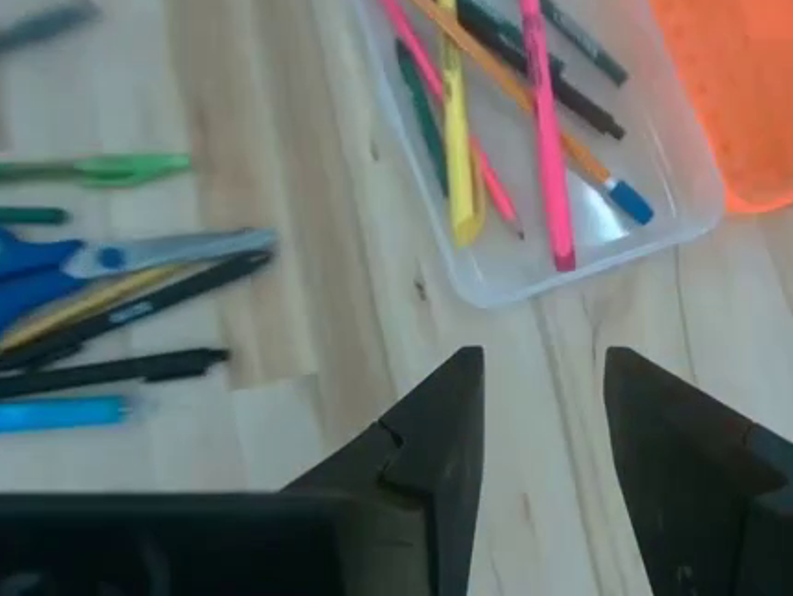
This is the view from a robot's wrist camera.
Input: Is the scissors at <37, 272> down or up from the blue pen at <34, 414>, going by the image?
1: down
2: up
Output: 2
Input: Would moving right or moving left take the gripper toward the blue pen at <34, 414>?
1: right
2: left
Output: 2
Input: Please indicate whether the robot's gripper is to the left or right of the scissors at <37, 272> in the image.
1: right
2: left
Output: 1
